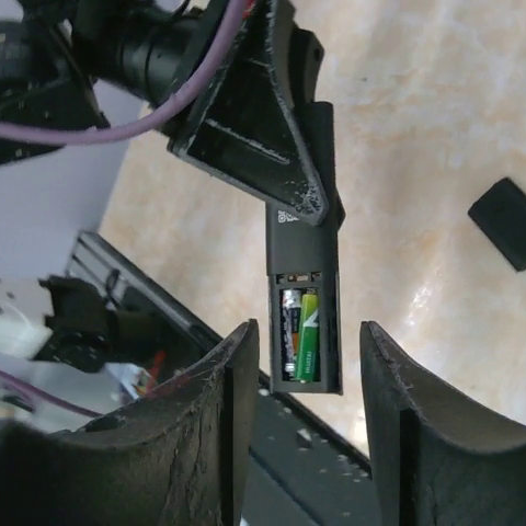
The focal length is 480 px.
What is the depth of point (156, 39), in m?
0.26
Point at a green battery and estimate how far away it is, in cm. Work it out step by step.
Pixel: (306, 358)
Edges: (304, 382), (313, 290)
Apparent size = sqrt((313 - 304)^2 + (382 - 290)^2) = 92 px
Actual size ≈ 4.5 cm
Distance = focal length * actual size / apparent size = 480 * 4.5 / 92 = 23.5 cm
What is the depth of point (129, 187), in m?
0.71
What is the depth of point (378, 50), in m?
0.45
